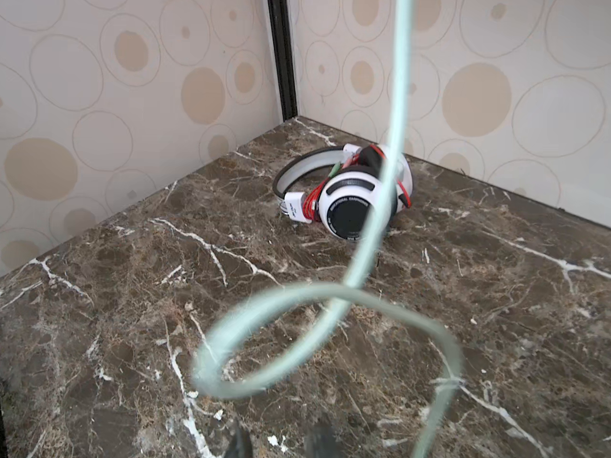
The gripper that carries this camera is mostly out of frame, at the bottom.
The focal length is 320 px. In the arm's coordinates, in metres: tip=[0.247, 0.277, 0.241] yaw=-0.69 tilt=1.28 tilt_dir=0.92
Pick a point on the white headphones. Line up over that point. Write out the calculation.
White headphones: at (350, 194)
Where the gripper would land: below the picture
Error right in the picture ≈ 0.074 m
Error up in the picture ≈ 0.314 m
Picture right, in the arm's axes = (cos(yaw), sin(yaw)) = (cos(-0.69), sin(-0.69)) = (0.771, -0.637)
Picture up, in the arm's axes = (-sin(yaw), cos(yaw)) = (0.637, 0.771)
Move = error right × picture right + error up × picture up = 0.074 × (0.771, -0.637) + 0.314 × (0.637, 0.771) = (0.257, 0.195) m
Target = tip + move = (0.247, 0.277) + (0.257, 0.195) = (0.504, 0.472) m
Length of the move = √(0.257² + 0.195²) = 0.323 m
Lined up before the move (within 0.02 m)? 0.323 ≥ 0.02, so no
